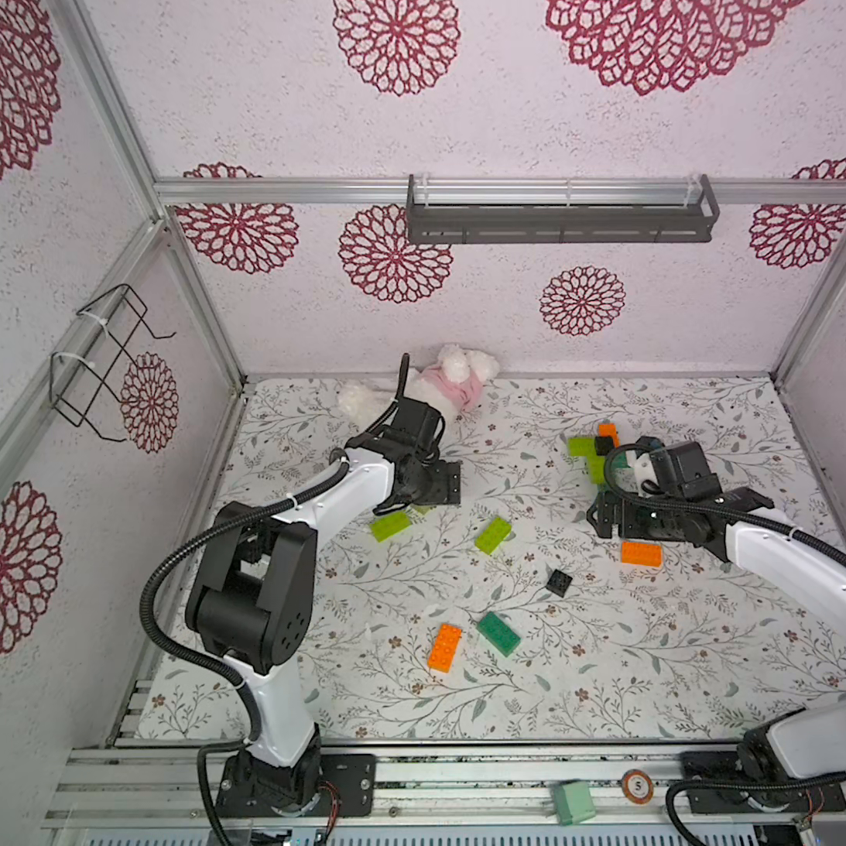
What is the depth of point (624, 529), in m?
0.793
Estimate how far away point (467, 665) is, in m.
0.857
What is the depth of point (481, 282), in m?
1.106
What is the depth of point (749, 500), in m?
0.642
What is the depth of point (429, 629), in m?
0.894
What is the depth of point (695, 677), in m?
0.846
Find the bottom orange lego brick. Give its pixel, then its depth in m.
(441, 653), 0.856 m
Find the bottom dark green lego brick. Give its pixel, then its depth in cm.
(497, 631), 87.7 cm
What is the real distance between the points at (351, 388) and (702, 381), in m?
0.737
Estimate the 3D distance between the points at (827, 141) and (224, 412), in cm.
122.4
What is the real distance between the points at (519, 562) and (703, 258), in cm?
65.1
